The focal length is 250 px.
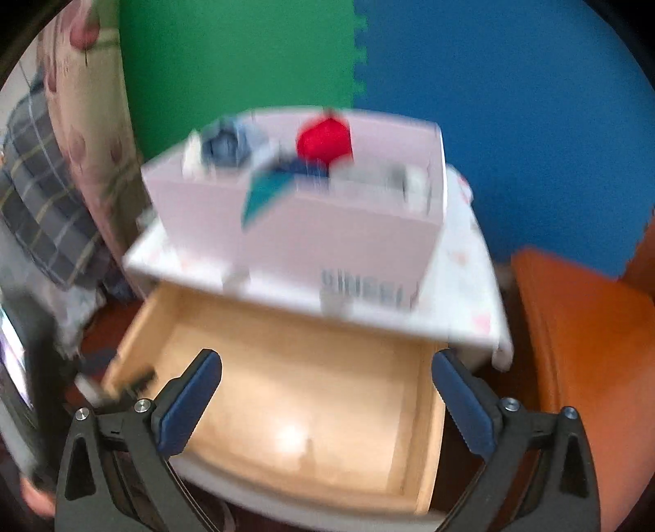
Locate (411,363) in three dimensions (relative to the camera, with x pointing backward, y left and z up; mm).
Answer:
(-331, -122, -122)

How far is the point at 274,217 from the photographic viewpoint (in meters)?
0.19

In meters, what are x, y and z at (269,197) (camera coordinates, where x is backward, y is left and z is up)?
(-0.178, 0.042, 0.060)

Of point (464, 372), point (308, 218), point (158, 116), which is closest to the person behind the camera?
point (464, 372)

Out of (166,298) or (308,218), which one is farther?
(166,298)

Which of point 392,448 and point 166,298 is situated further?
point 166,298

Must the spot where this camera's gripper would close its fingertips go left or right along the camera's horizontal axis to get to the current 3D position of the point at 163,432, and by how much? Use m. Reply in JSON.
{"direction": "left", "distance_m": 0.052}

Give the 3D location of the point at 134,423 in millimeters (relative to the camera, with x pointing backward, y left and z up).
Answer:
(-52, 60, -46)

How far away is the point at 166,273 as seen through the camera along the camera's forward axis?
263 millimetres

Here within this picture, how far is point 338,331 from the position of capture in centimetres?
36.6

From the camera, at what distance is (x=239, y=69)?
1.268 feet

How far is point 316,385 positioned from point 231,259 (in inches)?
7.67

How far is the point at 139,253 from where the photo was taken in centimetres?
29.0

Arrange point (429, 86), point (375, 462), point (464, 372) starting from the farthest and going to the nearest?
point (429, 86) > point (375, 462) > point (464, 372)

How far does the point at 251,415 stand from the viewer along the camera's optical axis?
286 mm

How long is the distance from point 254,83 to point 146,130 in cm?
38.7

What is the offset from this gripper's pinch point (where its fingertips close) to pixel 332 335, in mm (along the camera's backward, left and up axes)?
(-233, -9, -47)

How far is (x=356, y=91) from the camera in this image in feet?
1.27

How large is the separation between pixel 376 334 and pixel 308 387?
0.13 metres

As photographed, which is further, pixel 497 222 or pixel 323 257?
pixel 497 222

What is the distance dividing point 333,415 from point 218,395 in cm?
15.9

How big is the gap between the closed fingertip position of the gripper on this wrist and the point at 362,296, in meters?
0.11

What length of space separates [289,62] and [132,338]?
1.868 ft

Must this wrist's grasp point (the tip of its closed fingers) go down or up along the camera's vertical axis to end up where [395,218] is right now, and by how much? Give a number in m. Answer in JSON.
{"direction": "up", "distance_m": 0.075}

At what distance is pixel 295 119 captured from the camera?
1.036 feet

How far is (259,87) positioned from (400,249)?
1.643ft

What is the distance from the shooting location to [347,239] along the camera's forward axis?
18.4cm
